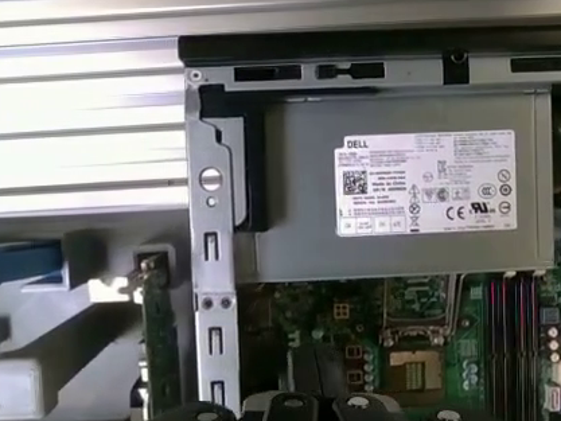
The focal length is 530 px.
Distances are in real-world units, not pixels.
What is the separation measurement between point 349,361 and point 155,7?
28.4 cm

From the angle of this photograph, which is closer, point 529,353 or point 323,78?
point 323,78

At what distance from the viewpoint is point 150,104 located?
37.8 cm

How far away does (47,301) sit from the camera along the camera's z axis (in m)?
0.373

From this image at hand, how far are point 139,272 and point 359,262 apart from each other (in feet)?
0.490

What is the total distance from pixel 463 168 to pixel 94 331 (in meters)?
0.247

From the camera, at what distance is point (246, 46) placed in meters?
0.214

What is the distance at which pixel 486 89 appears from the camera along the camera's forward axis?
22.3 cm

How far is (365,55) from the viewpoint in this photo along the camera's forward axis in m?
0.215

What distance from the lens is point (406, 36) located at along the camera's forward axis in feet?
0.709

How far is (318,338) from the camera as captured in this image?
1.212ft

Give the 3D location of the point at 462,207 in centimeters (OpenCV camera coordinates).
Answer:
(7.8, -0.1, 22.8)

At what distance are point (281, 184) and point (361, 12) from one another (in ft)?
0.681

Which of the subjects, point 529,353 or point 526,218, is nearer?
point 526,218

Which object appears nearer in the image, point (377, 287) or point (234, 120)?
point (234, 120)

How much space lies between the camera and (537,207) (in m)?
0.229

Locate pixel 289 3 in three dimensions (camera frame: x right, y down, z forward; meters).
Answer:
(0.007, -0.146, 0.377)
